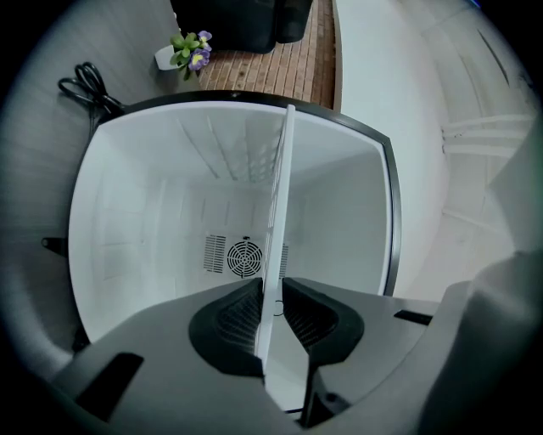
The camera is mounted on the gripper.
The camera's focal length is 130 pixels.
A gripper closing on the round vent needs an opening of about 0.081 meters.
